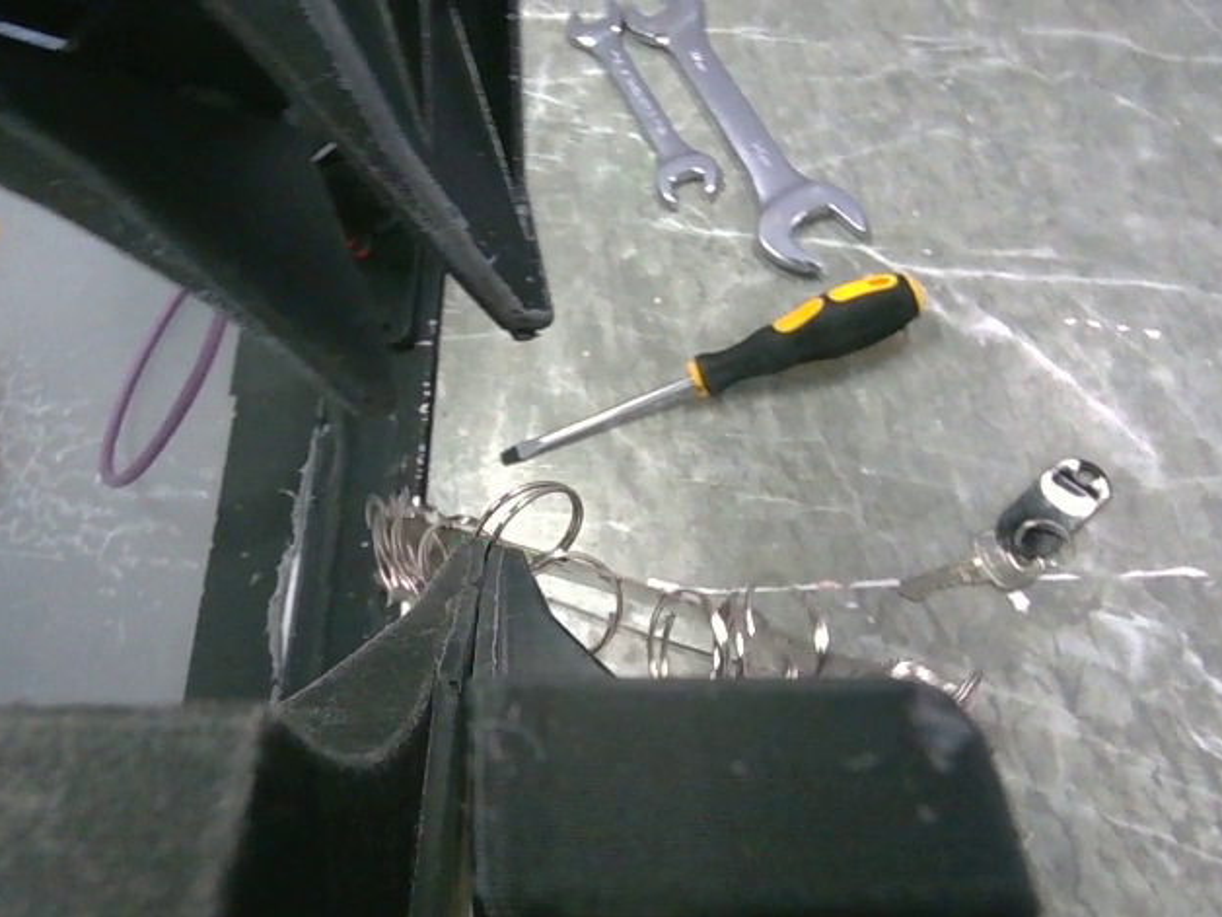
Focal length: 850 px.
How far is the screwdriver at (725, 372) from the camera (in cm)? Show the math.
Physical size ≈ 19.3 cm
Edges: (519, 462), (919, 288)
Size in pixels = √((919 - 519)² + (462 - 288)²) = 436 px
Distance = focal length · physical size / size in pixels = 850 · 19.3 / 436 = 37.6 cm
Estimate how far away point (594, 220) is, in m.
0.455
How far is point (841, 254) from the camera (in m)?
0.402
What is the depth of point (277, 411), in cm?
46.5
